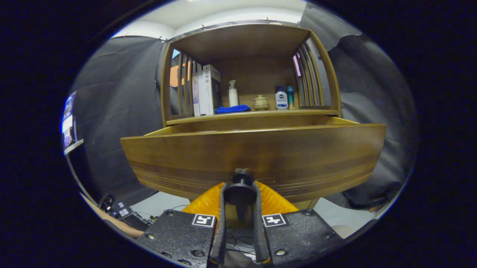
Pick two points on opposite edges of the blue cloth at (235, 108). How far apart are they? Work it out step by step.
True span ≈ 14.2 cm
Opposite edges: (216, 110), (250, 107)
Apparent span = √((250 - 216)² + (110 - 107)²) = 34 px
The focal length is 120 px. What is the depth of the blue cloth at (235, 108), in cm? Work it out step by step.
Depth = focal length · true span / apparent span = 120 · 14.2 / 34 = 50.1 cm
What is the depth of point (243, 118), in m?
0.323
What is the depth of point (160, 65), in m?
0.839
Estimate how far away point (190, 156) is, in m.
0.146
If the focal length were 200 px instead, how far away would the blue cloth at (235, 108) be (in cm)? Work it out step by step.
Depth = focal length · true span / apparent span = 200 · 14.2 / 34 = 83.5 cm
